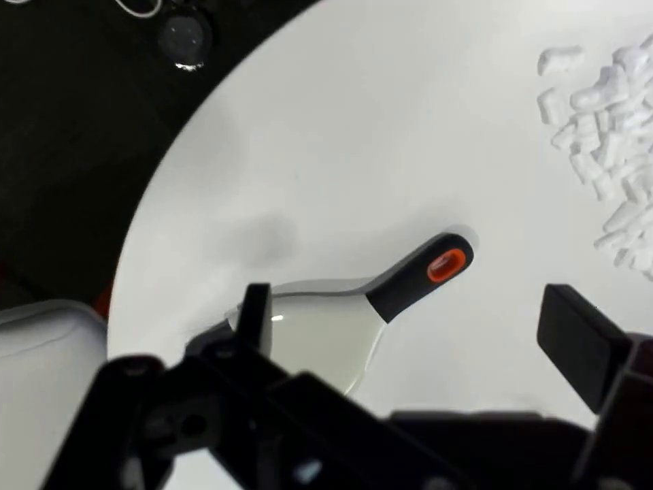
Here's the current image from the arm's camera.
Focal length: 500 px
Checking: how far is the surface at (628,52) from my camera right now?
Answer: 40.7cm.
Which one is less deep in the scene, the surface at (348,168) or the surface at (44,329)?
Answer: The surface at (348,168).
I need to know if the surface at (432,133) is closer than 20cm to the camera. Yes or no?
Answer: No.
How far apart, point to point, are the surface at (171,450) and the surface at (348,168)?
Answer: 35.0cm.
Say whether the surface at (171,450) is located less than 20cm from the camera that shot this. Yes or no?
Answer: Yes.
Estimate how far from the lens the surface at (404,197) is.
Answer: 44.7cm.
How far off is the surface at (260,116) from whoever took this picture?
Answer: 42.6cm.
